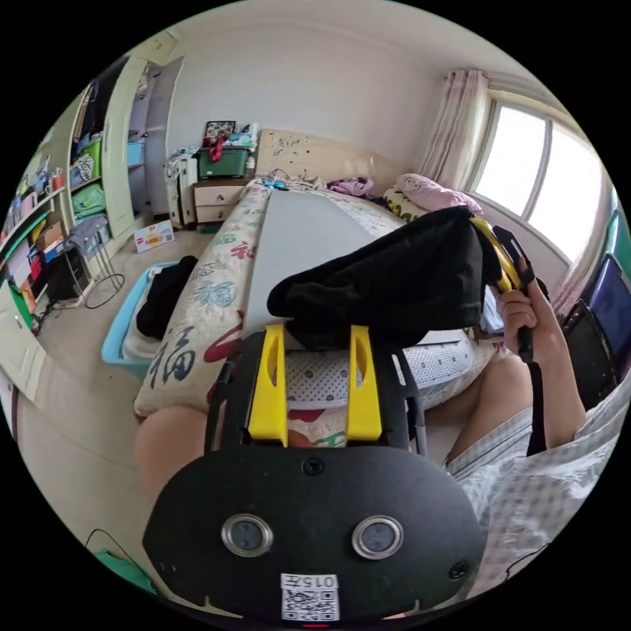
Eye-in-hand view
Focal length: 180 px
Tell me how far it is between the surface at 173,282 and the surface at 461,334.
~0.879 metres
what is distance of the surface at 219,280 to the camera
~0.330 metres
Depth reading at the surface at 461,334?
~0.342 metres
Verify: the surface at 394,424 has smaller depth from the camera than the surface at 354,174. Yes or no?
yes
Does the camera see the surface at 194,219 from a shorter distance than the surface at 173,282? Yes or no?
no
